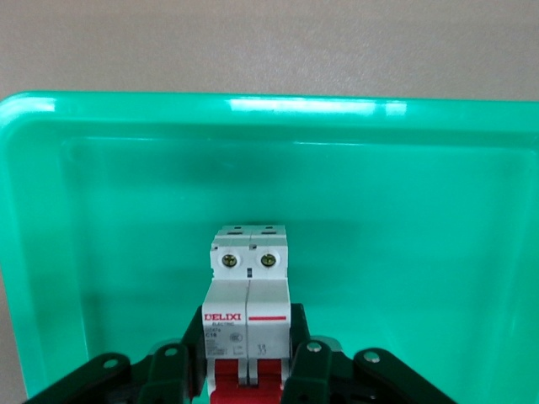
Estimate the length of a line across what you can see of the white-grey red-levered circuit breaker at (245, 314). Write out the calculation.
Actual size ≈ 3.6 cm
Opposite edges: (202, 314), (290, 314)
Size in pixels = 290 − 202 = 88 px
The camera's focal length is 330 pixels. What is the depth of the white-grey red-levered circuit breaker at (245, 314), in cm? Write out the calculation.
Distance from the camera = focal length × actual size / size in pixels = 330 × 3.6 / 88 = 13.5 cm
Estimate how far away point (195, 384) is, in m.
0.12
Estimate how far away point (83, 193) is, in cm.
19.8
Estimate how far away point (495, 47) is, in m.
0.17
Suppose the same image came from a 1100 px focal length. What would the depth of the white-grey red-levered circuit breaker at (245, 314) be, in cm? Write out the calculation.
Distance from the camera = focal length × actual size / size in pixels = 1100 × 3.6 / 88 = 45.0 cm
